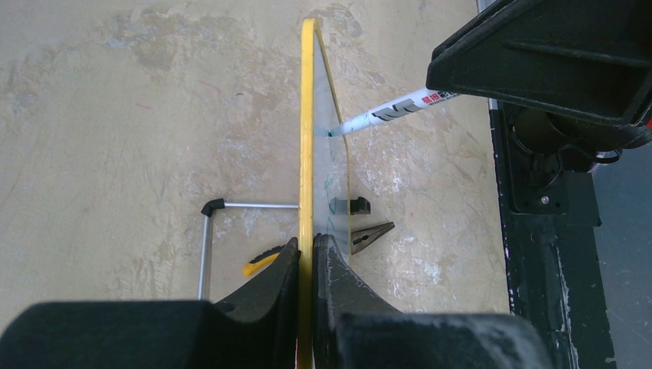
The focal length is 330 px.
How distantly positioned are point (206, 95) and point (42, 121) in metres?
0.166

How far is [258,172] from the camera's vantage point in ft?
1.167

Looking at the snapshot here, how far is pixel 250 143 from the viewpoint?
36.2 cm

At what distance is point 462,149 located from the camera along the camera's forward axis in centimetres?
39.4

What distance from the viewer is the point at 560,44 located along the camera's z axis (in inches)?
4.88

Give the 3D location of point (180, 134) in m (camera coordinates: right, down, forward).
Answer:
(-0.162, -0.056, 0.354)

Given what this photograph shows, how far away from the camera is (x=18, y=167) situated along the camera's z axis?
1.069ft

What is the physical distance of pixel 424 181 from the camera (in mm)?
378

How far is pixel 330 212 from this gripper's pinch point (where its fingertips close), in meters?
0.037

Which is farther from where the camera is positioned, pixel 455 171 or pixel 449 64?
pixel 455 171

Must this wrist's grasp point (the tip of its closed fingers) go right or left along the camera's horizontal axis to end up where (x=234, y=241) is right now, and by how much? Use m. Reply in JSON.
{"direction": "left", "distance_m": 0.091}

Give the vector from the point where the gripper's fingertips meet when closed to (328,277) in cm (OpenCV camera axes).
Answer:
(0.7, 0.2, -5.3)

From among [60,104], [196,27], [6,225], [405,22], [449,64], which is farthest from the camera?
[405,22]

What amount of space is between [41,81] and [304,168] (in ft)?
1.244

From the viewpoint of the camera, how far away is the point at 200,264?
0.327 metres

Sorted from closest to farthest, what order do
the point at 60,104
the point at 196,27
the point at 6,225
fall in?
the point at 6,225 < the point at 60,104 < the point at 196,27

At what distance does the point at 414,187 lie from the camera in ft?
1.230

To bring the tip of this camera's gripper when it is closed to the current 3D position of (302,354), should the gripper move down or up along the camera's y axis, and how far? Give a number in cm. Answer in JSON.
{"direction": "down", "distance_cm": 3.1}

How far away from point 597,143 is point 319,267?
13.25 inches

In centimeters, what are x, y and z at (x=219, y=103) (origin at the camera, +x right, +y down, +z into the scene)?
(-12.5, -9.4, 36.8)

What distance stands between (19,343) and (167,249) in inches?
12.89

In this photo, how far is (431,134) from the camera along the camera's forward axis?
1.288 feet

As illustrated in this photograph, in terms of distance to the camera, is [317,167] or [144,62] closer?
[317,167]

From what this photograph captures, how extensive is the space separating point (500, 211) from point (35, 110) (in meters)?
0.517

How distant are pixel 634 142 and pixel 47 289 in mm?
548

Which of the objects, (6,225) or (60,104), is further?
(60,104)

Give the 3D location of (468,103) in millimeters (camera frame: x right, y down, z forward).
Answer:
(171, -104, 409)
